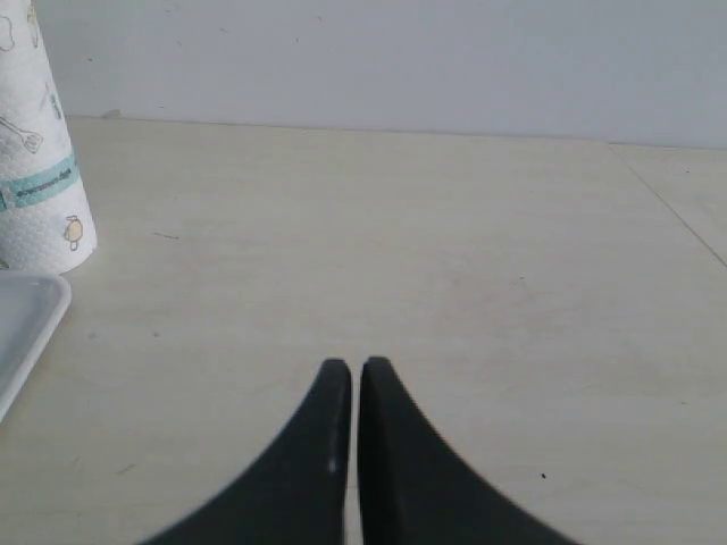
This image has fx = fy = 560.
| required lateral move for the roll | left |
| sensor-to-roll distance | 392 millimetres |
